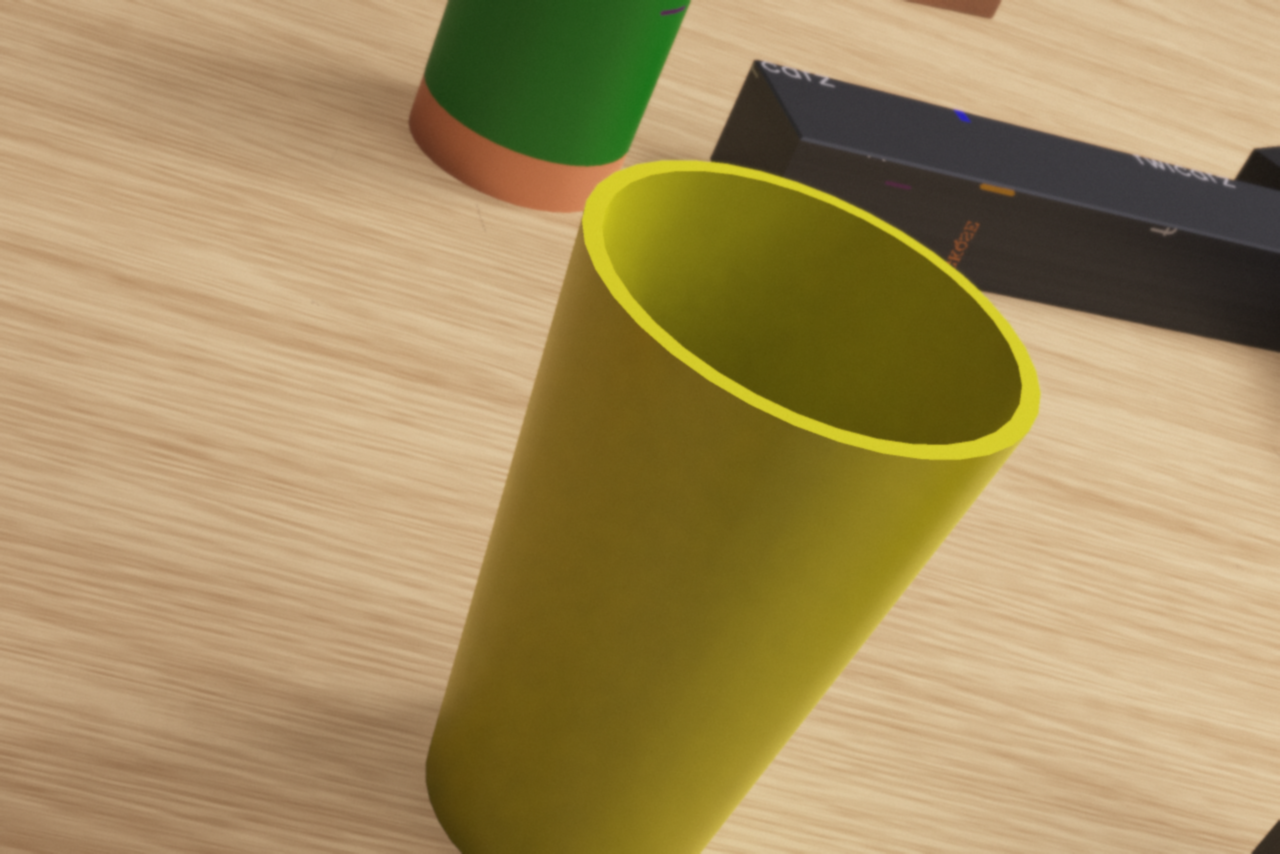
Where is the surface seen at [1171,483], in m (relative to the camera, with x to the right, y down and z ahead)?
(0.146, 0.016, 0.505)

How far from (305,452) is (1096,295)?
0.29m

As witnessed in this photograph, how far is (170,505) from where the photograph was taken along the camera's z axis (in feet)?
1.14

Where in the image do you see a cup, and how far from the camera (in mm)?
(710, 504), 247 mm

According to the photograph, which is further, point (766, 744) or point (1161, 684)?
point (1161, 684)

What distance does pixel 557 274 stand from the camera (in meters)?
0.47

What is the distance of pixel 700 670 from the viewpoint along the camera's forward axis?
26.6cm

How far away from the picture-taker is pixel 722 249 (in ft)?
0.97

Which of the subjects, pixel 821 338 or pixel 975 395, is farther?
pixel 821 338

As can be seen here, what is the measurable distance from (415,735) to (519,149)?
0.20 meters

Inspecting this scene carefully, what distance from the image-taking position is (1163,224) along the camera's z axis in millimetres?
557

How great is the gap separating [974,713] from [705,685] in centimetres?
13.8

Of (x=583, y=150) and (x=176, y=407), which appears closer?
(x=176, y=407)

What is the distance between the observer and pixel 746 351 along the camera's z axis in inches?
12.11

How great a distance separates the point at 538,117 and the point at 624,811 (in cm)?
23.8

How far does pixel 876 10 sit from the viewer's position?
730 millimetres

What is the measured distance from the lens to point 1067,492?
0.48m

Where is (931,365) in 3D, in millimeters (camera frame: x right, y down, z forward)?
(46, -10, 293)
